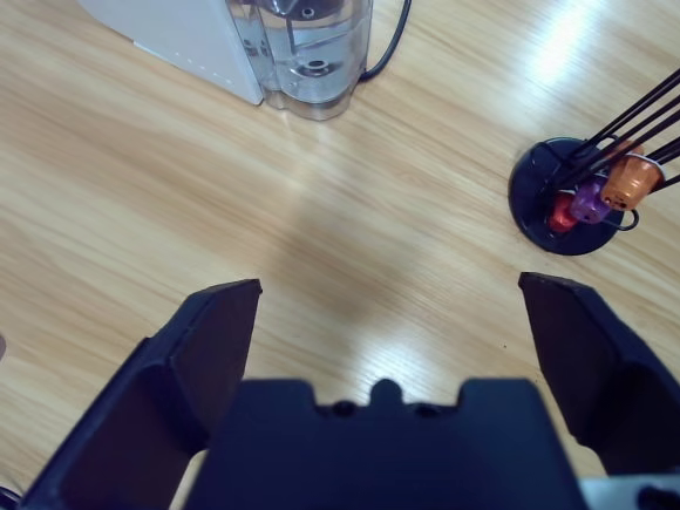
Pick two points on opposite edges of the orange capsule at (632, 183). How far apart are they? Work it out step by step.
Physical span ≈ 2.9 cm
Edges: (614, 164), (644, 197)
Apparent span = √((644 - 614)² + (197 - 164)²) = 45 px
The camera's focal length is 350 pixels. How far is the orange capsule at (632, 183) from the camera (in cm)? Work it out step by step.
Distance from the camera = focal length · physical span / apparent span = 350 · 2.9 / 45 = 22.6 cm
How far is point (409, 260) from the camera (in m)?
0.311
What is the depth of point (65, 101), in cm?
29.1
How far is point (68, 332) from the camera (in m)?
0.278
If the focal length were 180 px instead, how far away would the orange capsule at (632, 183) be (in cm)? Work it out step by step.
Distance from the camera = focal length · physical span / apparent span = 180 · 2.9 / 45 = 11.6 cm
